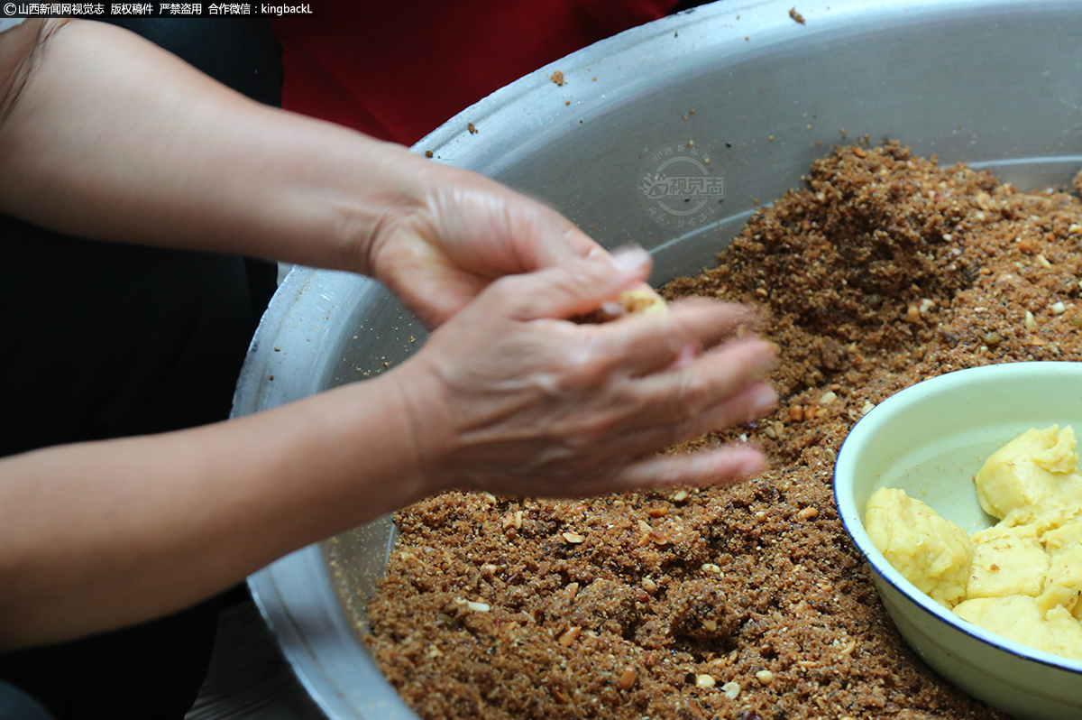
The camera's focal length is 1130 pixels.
Tell me the distance from the camera to the small dough piece at pixel (920, 545).
A. 0.787m
B. 0.470m
C. 1.318m
D. 2.207m
B
Tell me the distance from the camera to the spot at (109, 326).
A. 0.545m
B. 0.304m
A
Tell me the distance from the camera to the spot at (701, 263).
A. 0.338m
B. 0.683m
C. 1.380m
D. 0.167m
B
Tell me the distance from the camera to the spot at (49, 41).
A. 0.857m
B. 0.487m
B
Tell me the distance from the camera to the spot at (161, 402).
A. 0.566m
B. 1.110m
A
The small dough piece at pixel (920, 545) and the spot at (109, 326): distance?
A. 0.384m
B. 0.592m
C. 0.911m
D. 0.250m
A
Estimate, in the real 3D scene, the distance from the spot at (49, 41) to the spot at (701, 263).
A. 0.374m
B. 0.065m
C. 0.116m
D. 0.209m
A
